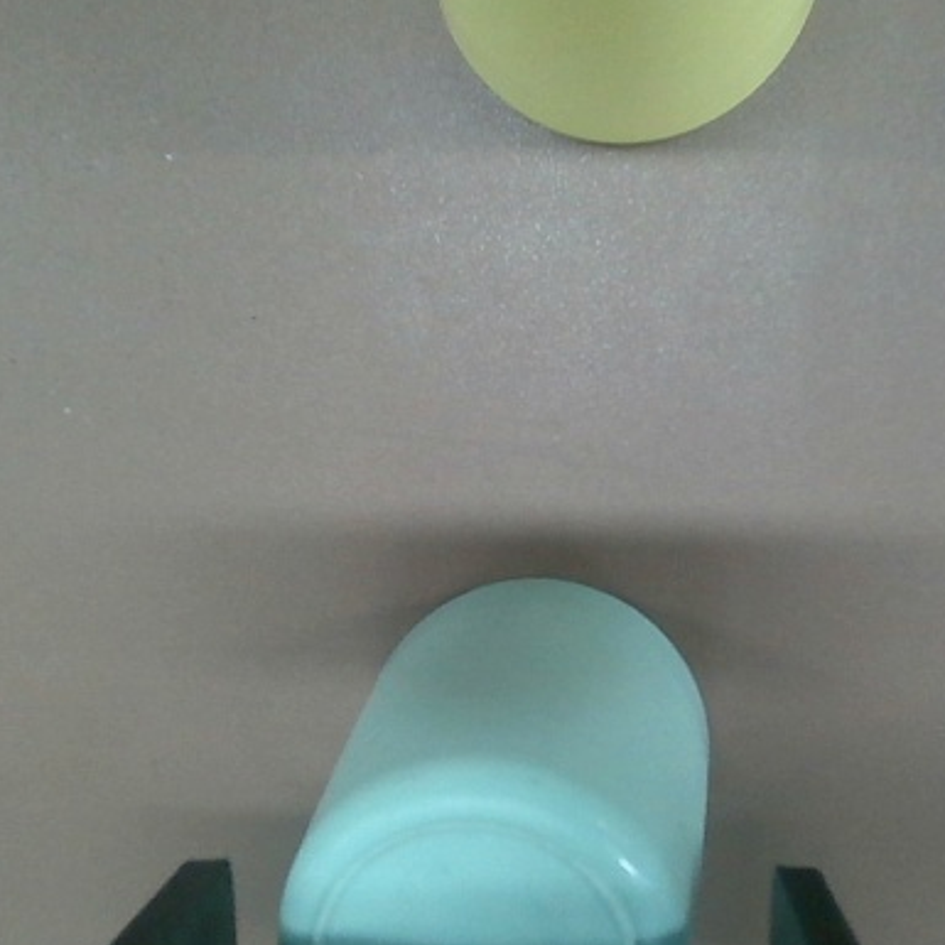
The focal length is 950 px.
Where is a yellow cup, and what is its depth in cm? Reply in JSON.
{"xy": [609, 47], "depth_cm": 15.2}
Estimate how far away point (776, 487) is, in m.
0.195
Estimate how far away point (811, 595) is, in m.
0.198
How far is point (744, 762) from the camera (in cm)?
20.4
